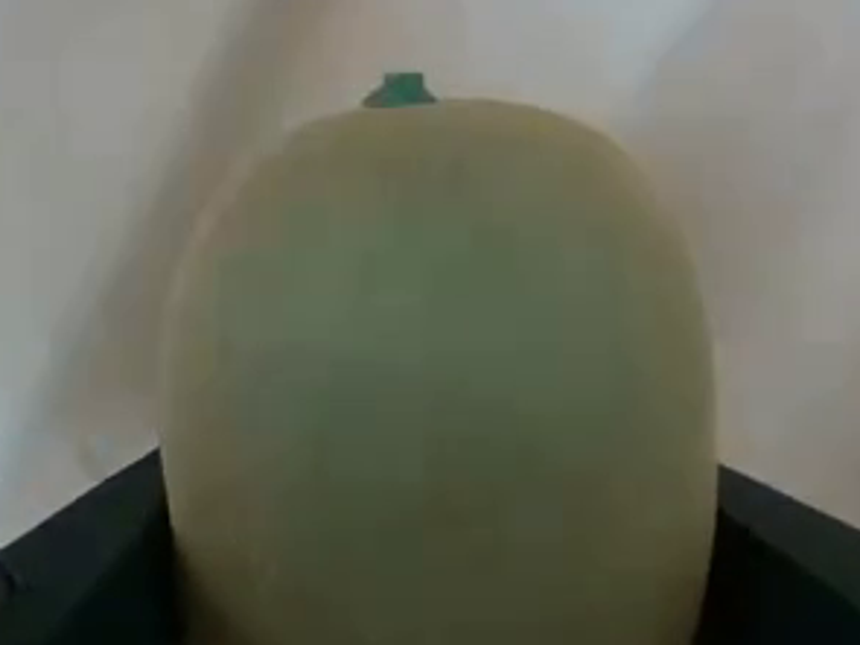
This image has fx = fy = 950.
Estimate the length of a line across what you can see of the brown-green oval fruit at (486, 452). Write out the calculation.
Real span ~ 4.9 cm
Endpoints: (161, 452), (715, 452)
Apparent span = 715 - 161 = 554 px
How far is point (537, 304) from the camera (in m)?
0.075
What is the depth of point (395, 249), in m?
0.076
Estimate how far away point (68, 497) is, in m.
0.129
